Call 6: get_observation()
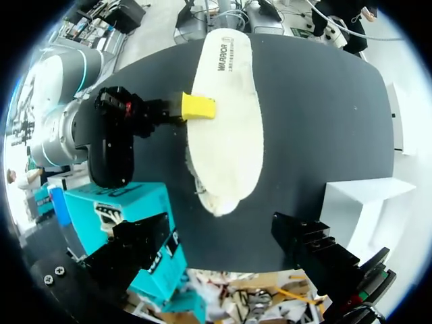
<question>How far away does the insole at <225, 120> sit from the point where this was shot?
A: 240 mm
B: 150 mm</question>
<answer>B</answer>
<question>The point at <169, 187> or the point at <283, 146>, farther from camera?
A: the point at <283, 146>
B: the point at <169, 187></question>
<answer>B</answer>
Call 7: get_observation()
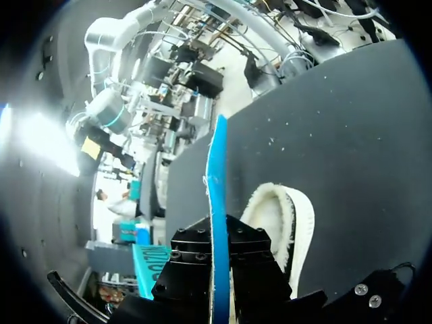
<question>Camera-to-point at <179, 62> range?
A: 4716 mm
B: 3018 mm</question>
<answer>B</answer>
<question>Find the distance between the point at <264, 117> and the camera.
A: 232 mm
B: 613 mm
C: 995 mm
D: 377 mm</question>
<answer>A</answer>
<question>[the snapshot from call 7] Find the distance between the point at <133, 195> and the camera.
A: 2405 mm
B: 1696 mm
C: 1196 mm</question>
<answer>A</answer>
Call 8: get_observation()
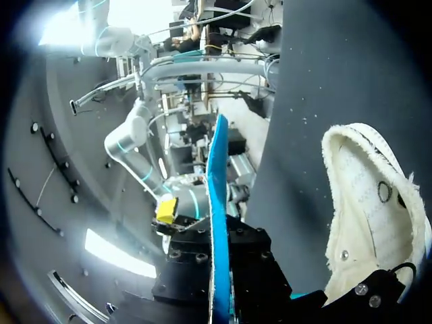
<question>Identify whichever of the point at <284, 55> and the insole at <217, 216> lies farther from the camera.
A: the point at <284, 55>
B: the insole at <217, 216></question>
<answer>A</answer>
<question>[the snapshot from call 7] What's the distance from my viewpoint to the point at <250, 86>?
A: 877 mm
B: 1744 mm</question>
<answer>A</answer>
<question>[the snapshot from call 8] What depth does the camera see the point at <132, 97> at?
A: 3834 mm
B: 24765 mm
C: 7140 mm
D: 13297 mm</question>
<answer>A</answer>
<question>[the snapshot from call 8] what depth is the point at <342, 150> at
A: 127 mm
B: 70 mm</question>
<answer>A</answer>
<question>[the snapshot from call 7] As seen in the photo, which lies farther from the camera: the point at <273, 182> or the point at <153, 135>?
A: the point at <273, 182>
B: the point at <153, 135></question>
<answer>B</answer>
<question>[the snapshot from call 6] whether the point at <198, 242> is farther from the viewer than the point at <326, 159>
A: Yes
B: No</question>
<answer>A</answer>
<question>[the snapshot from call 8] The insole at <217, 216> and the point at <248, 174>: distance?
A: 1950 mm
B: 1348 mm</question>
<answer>A</answer>
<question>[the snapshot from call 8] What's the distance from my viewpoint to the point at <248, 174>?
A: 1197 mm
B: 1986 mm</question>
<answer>B</answer>
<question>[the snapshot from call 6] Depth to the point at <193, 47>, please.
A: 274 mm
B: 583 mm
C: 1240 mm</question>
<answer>A</answer>
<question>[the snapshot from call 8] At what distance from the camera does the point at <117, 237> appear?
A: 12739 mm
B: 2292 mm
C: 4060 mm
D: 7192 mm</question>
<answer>B</answer>
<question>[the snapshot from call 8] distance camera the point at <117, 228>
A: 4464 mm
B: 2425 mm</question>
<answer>B</answer>
